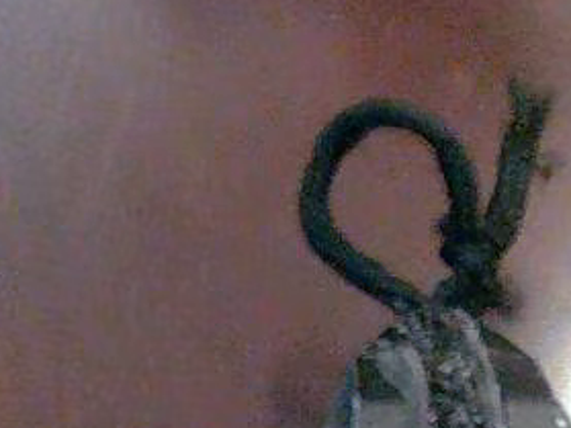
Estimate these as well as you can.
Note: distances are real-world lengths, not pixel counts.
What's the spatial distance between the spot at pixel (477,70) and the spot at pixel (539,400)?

85 millimeters.

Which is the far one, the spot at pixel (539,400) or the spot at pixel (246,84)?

The spot at pixel (246,84).

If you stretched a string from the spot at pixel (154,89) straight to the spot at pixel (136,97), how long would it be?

4 millimeters.

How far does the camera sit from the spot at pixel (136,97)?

170 millimeters.

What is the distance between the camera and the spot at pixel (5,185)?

160 millimeters.

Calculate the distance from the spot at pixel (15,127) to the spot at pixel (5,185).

17 millimeters.

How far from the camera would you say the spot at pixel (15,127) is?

171 millimeters.

